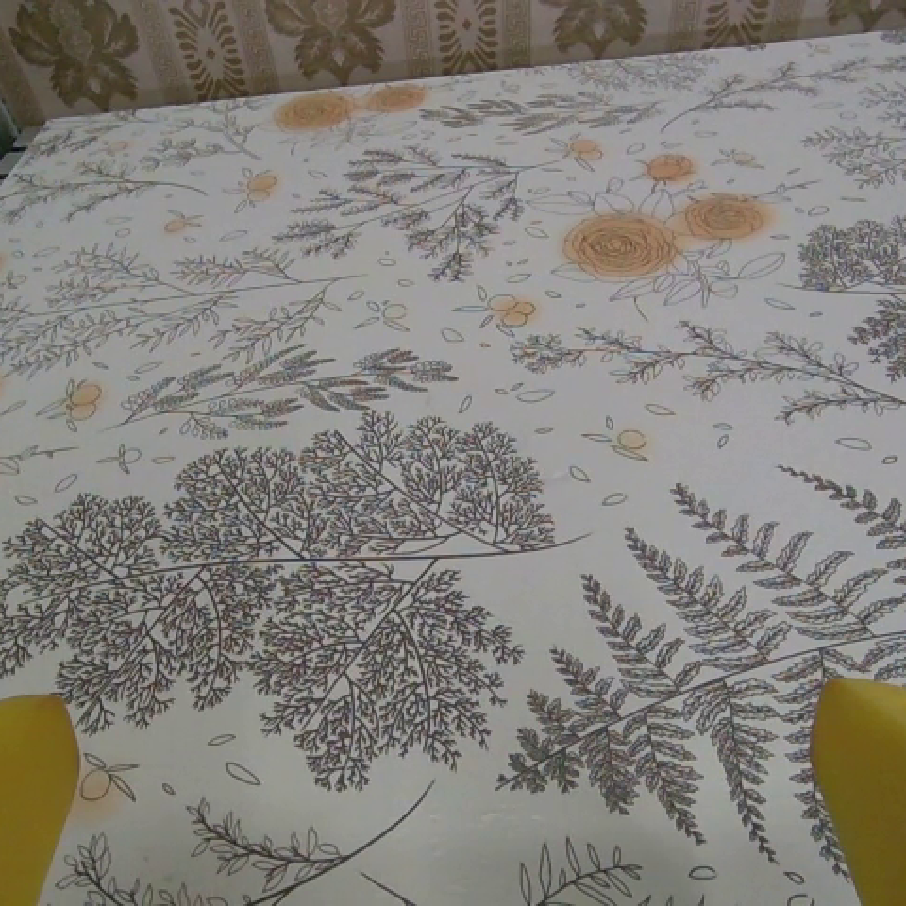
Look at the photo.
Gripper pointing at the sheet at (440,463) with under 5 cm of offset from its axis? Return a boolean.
true
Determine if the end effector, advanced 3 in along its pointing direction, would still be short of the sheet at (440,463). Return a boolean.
true
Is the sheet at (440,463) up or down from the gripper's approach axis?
down
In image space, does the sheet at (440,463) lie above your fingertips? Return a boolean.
true
